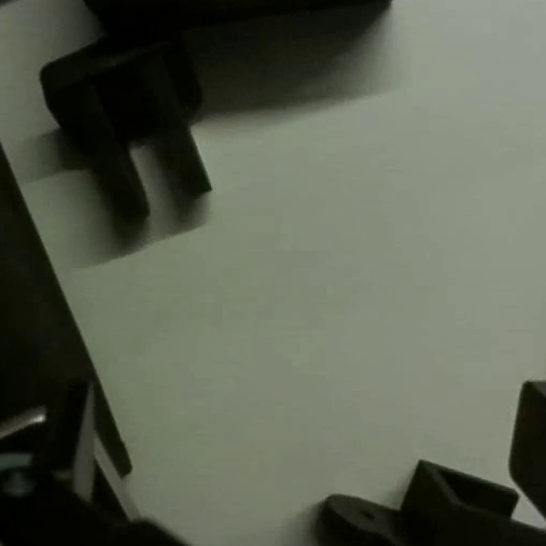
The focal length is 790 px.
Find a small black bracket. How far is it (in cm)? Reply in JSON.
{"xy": [123, 91], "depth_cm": 21.8}
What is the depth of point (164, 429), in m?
0.26
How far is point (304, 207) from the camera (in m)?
0.24
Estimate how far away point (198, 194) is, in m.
0.23
